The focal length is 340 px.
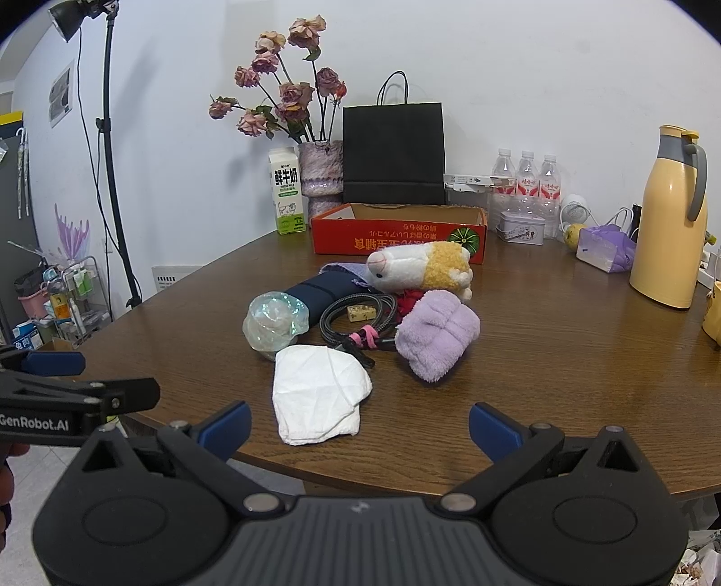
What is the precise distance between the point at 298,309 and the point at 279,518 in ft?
0.937

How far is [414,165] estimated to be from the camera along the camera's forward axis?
2.384ft

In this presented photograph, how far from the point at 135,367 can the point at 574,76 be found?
1.110 metres

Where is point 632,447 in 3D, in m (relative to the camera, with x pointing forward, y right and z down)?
(0.064, 0.074, 0.033)

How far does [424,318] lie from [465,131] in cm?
72.7

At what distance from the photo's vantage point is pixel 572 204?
0.676 m

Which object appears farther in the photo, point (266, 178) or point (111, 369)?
point (266, 178)

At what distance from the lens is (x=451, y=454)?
0.704 feet

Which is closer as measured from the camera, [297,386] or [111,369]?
[297,386]

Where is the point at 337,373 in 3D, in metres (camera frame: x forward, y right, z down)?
(0.280, -0.020, 0.041)

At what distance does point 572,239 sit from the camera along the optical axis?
62.7cm

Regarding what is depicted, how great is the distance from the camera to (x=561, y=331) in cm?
35.2

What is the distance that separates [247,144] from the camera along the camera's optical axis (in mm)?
927

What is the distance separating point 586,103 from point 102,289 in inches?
90.29

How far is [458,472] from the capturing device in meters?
0.199

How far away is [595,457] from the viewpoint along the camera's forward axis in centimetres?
6.4

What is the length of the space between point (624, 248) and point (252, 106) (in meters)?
1.092

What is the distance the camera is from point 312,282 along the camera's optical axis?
428mm

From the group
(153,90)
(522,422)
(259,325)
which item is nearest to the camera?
(522,422)

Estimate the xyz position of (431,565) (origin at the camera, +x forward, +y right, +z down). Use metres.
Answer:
(0.040, 0.011, 0.037)

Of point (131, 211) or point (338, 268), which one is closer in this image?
point (338, 268)

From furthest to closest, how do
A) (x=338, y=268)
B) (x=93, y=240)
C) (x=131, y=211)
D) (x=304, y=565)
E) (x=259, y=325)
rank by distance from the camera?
(x=93, y=240) → (x=131, y=211) → (x=338, y=268) → (x=259, y=325) → (x=304, y=565)

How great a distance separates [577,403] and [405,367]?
0.540 ft
